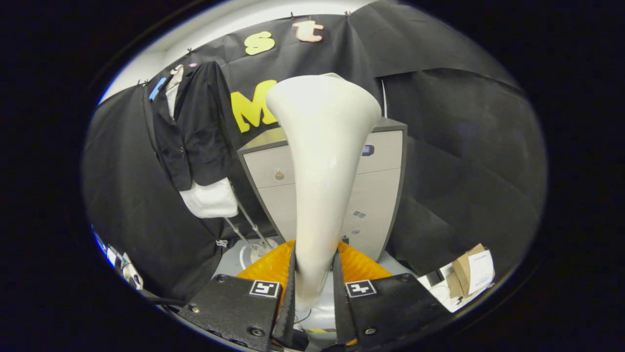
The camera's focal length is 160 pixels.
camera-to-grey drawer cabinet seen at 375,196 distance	5.1 inches
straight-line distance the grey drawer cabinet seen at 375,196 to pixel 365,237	3.0 inches
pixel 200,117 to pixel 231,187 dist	3.4 inches
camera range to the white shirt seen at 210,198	5.2 inches
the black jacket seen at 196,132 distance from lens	4.2 inches
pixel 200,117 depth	4.2 inches
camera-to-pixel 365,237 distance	6.8 inches
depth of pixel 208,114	4.3 inches
